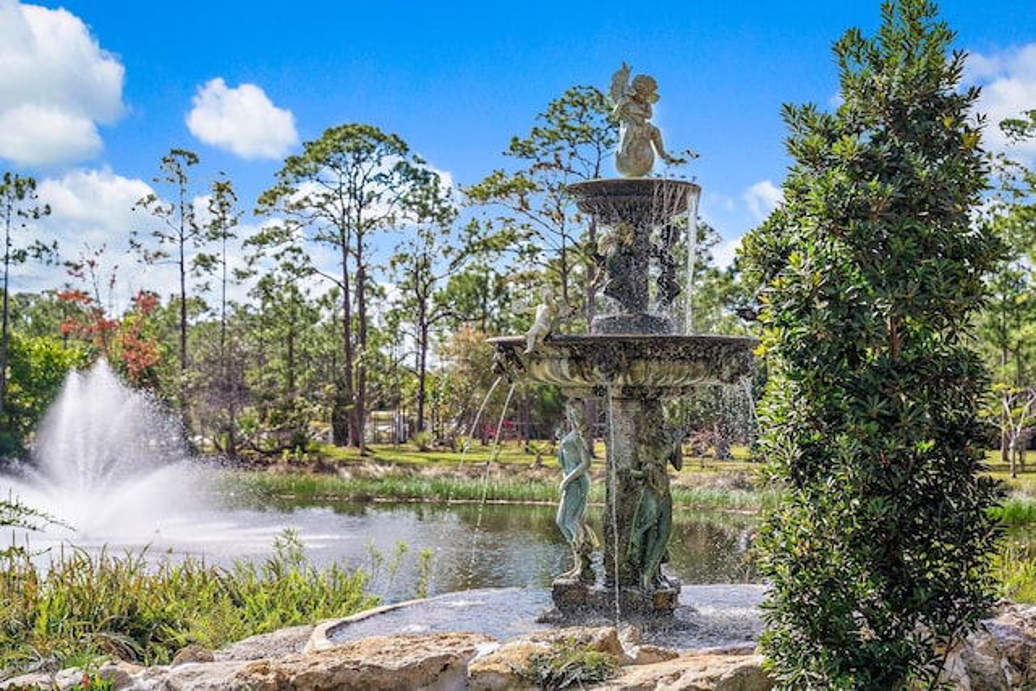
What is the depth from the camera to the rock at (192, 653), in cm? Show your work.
Edges: (171, 661), (213, 657)
True size across the view ≈ 28.8 cm
Size in the image = √((213 − 171)² + (661 − 657)²) = 42 px
Focal length ≈ 1080 px
Distance from the camera = focal length × true size ÷ size in the image = 1080 × 28.8 ÷ 42 = 740.6 cm
